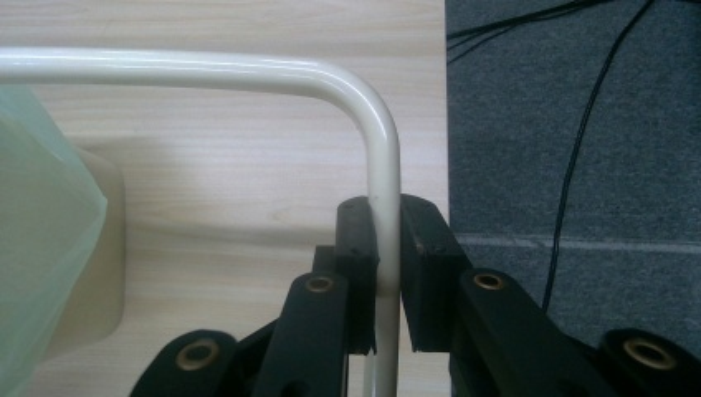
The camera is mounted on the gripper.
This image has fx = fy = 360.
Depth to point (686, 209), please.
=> 0.828 metres
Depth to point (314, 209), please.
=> 0.266 metres
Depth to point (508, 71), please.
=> 0.916 metres
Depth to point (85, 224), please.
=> 0.183 metres
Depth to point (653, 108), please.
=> 0.871 metres
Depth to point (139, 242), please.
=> 0.273 metres
